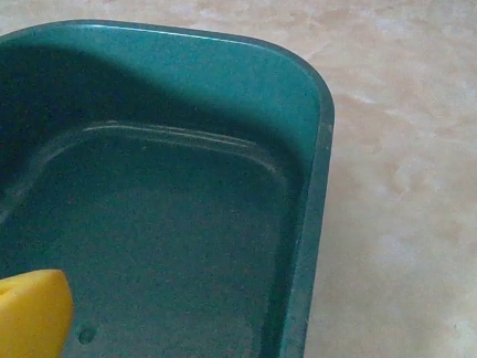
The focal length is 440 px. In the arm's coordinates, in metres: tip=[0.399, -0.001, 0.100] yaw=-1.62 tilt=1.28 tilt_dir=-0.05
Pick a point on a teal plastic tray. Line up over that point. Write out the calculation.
Teal plastic tray: at (148, 161)
Where the gripper would land: (284, 334)
Error right in the picture ~ -0.069 m
Error up in the picture ~ 0.110 m
Picture right, in the arm's axes = (cos(yaw), sin(yaw)) = (cos(-1.62), sin(-1.62)) = (-0.049, -0.999)
Picture up, in the arm's axes = (-sin(yaw), cos(yaw)) = (0.999, -0.049)
Move = error right * picture right + error up * picture up = -0.069 * (-0.049, -0.999) + 0.110 * (0.999, -0.049) = (0.113, 0.064) m
New position = tip + move = (0.399, -0.001) + (0.113, 0.064) = (0.512, 0.063) m
Length of the move = sqrt(0.113**2 + 0.064**2) = 0.130 m
Lined up before the move (within 0.02 m)? 0.130 >= 0.02, so no
